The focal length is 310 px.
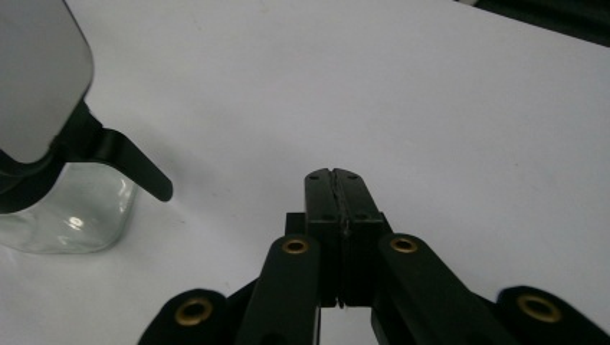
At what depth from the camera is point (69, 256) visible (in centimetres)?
20.1

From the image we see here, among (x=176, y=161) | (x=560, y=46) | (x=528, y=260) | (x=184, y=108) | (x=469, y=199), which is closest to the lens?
(x=528, y=260)

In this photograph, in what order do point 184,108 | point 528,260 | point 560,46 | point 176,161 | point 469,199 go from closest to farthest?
point 528,260, point 469,199, point 176,161, point 184,108, point 560,46

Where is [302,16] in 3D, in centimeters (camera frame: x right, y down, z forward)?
(-0.2, -16.3, 32.6)

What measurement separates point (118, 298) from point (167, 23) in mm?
275

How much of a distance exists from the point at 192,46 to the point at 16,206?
0.22 metres

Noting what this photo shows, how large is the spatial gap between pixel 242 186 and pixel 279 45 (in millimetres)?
157

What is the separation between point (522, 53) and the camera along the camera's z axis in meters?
0.29

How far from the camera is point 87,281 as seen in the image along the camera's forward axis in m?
0.19

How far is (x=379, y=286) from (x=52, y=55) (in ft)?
0.46

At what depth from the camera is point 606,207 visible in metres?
0.21

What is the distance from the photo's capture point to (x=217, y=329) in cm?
5.1

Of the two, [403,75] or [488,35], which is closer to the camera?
[403,75]

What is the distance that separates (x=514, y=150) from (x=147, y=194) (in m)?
0.27

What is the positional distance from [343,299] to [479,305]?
3.5cm

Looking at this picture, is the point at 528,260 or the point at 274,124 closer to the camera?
the point at 528,260

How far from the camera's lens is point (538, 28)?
305mm

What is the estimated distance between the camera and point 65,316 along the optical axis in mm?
182

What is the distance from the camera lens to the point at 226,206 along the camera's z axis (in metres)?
0.22

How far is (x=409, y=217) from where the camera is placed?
208 millimetres

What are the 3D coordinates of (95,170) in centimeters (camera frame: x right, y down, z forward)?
(-15.8, -0.1, 23.5)

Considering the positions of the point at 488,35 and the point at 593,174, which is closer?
the point at 593,174

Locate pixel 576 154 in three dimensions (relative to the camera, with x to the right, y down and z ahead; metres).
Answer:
(0.201, -0.013, 0.230)
